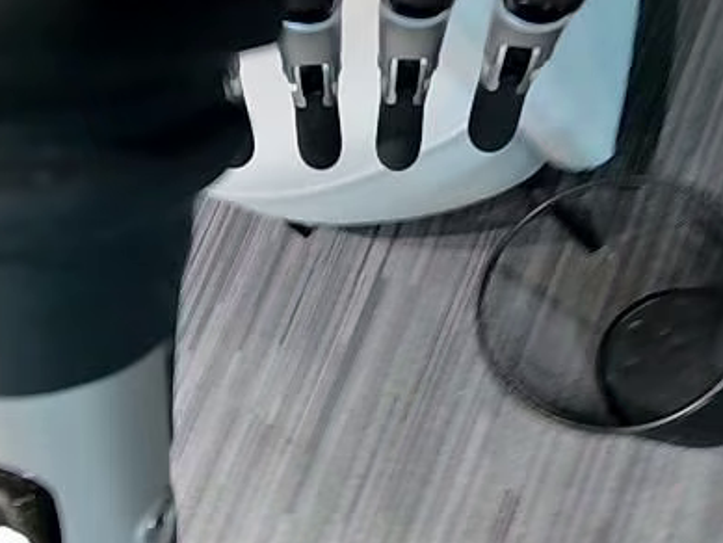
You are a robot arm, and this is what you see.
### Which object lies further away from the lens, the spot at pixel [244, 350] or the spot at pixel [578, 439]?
spot at pixel [244, 350]

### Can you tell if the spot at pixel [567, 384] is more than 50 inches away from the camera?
No.

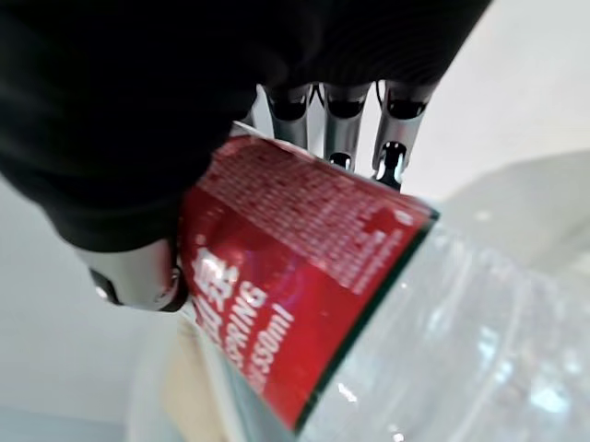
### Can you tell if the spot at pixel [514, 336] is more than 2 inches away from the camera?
Yes.

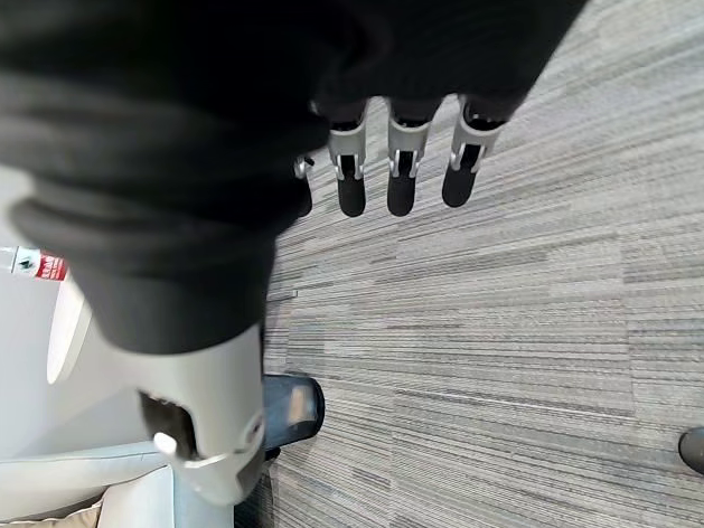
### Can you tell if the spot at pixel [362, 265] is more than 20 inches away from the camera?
Yes.

